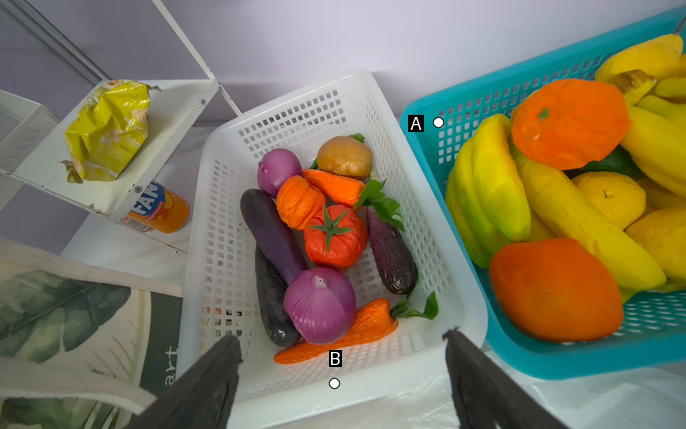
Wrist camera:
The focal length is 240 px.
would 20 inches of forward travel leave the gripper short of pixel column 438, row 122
no
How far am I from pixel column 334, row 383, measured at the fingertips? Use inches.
4.3 inches
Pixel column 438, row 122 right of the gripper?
yes
